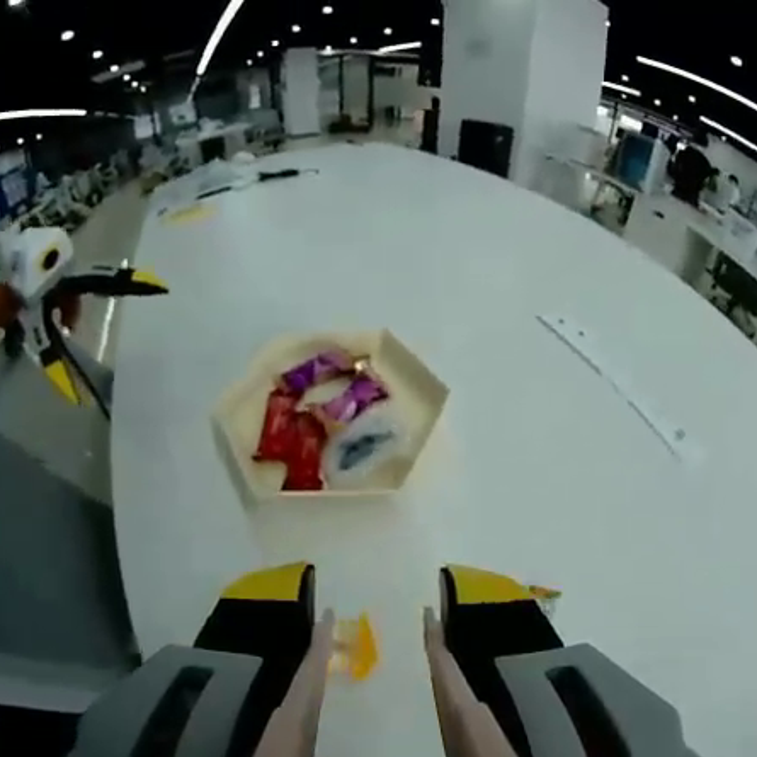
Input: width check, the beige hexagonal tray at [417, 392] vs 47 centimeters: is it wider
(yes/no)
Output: no
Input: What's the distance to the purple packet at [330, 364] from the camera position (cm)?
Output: 36.9 centimeters
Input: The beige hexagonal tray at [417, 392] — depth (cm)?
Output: 36.2 centimeters
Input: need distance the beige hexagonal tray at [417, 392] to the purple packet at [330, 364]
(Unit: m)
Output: 0.093 meters
